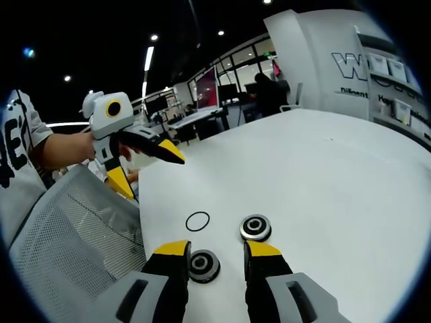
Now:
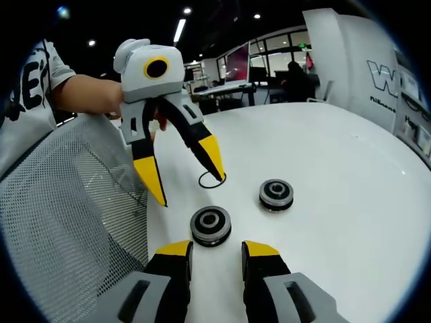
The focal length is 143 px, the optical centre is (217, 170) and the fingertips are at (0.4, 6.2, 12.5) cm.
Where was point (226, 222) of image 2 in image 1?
[214, 262]
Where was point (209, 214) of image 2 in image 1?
[199, 258]
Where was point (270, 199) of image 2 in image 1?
[249, 236]
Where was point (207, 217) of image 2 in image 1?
[198, 261]
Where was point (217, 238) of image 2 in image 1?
[208, 277]
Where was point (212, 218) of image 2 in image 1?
[202, 261]
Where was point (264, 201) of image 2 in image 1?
[244, 238]
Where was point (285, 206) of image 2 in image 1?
[265, 238]
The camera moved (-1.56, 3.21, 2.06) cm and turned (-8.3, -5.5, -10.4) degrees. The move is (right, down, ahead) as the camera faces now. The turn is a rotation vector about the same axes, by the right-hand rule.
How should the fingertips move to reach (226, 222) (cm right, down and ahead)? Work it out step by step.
Same point in image 1: (214, 262)
Lens distortion: too large to triangulate
Depth by eye: about 13.3 cm
Right of the camera: about 0.9 cm
Down from the camera: about 5.0 cm
Offset = (right, down, depth) - fingertips = (0.9, 5.0, 13.3) - (0.4, 6.2, 12.5) = (0.5, -1.2, 0.8) cm
Would the fingertips close on that exact spot? maybe
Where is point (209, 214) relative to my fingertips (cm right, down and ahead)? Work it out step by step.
Same point in image 1: (199, 258)
Lens distortion: too large to triangulate
Depth by eye: about 14.1 cm
Right of the camera: about -0.7 cm
Down from the camera: about 4.5 cm
Offset = (right, down, depth) - fingertips = (-0.7, 4.5, 14.1) - (0.4, 6.2, 12.5) = (-1.1, -1.7, 1.6) cm
Would the fingertips close on that exact spot? no
